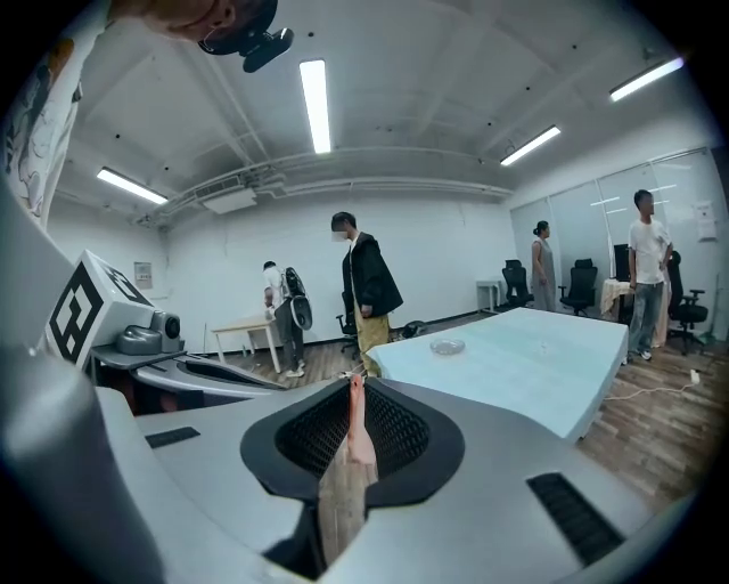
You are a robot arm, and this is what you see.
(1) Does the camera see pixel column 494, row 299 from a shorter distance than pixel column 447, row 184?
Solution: No.
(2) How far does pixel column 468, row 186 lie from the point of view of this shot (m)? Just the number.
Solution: 2.79
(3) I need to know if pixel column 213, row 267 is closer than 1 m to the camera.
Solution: No.
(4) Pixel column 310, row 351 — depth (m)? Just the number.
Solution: 2.81
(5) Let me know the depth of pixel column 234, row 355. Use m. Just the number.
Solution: 2.87
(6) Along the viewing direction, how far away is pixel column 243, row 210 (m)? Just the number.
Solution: 2.77
